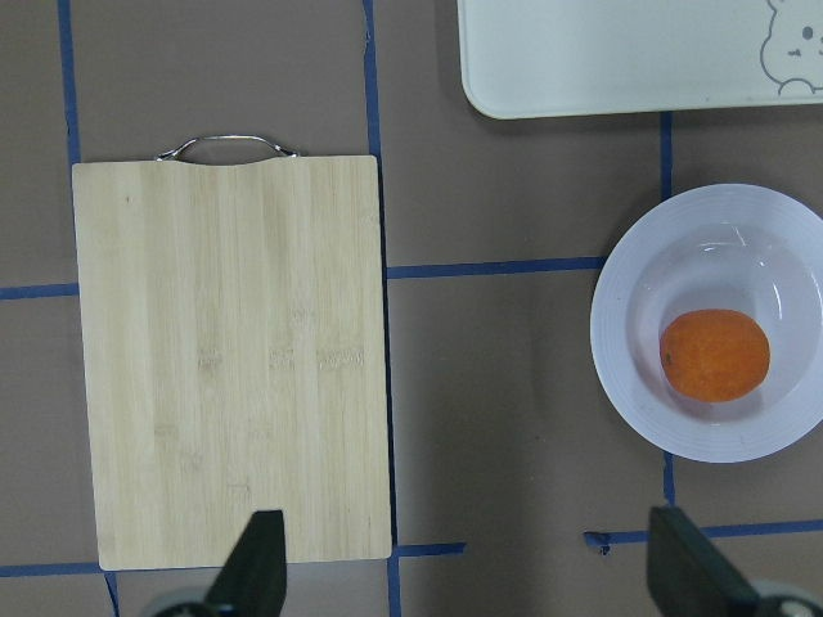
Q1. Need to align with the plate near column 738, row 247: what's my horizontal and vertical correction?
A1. 251 mm right and 72 mm up to line up with the plate near column 738, row 247.

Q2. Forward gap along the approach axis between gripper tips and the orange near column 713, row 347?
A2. 288 mm in the pointing direction.

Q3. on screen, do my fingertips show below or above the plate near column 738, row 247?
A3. The fingertips appear below the plate near column 738, row 247 in the picture.

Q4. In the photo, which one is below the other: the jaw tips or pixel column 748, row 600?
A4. Pixel column 748, row 600 appears below the jaw tips in the photo.

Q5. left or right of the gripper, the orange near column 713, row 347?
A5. Right, I think.

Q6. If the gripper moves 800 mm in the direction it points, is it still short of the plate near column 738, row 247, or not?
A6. no

